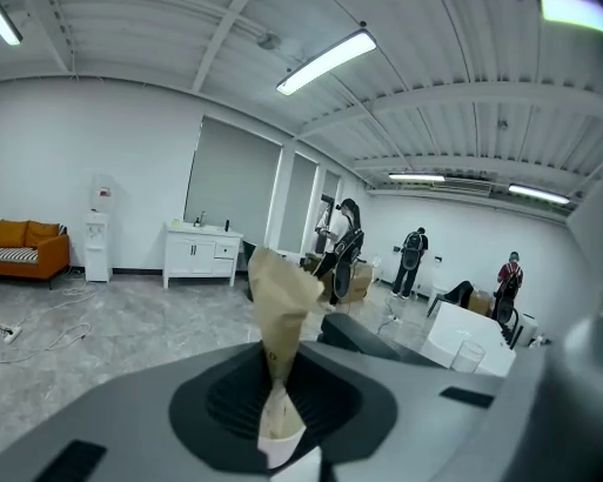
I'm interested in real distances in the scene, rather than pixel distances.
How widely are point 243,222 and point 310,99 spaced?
2218 mm

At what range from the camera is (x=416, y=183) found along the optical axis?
4.165 meters

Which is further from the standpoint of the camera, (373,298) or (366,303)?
(373,298)

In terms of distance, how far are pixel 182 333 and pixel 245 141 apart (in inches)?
115.37

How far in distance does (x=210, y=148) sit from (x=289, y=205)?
1792 mm

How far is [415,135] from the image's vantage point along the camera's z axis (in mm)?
2474

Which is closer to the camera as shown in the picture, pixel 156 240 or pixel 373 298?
pixel 156 240

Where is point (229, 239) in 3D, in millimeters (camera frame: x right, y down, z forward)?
(-960, -31, 2257)

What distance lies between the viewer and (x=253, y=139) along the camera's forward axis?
110.41 inches

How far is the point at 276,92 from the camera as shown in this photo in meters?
2.114

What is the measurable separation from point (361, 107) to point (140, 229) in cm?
328.2

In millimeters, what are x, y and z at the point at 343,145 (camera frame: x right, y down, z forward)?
(900, -1959, 3446)

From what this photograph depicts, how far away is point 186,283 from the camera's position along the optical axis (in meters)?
2.037

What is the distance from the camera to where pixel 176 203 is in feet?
7.022

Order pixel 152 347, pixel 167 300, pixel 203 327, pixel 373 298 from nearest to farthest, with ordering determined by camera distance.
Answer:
1. pixel 152 347
2. pixel 203 327
3. pixel 167 300
4. pixel 373 298

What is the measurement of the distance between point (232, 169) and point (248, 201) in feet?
1.996

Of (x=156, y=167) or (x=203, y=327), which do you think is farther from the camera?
(x=156, y=167)

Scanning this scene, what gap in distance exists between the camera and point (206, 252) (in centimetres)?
206.7

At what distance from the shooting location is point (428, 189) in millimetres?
3893

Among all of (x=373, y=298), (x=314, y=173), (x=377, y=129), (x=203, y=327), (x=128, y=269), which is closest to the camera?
(x=203, y=327)

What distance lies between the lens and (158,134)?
1772mm

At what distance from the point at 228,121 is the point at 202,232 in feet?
6.195

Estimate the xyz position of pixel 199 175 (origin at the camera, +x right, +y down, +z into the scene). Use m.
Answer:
(-1.508, -1.015, 2.330)
